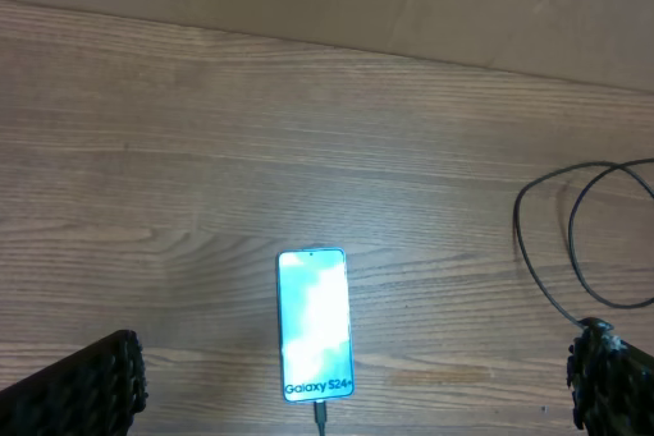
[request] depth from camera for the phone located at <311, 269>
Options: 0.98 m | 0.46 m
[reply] 0.46 m
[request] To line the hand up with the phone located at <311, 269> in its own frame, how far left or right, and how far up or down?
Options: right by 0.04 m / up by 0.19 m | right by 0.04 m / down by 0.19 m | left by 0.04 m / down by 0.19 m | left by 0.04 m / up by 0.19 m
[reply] left by 0.04 m / down by 0.19 m
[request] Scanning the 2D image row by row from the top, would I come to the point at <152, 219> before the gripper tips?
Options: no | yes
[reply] yes
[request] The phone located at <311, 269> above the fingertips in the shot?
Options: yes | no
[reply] yes
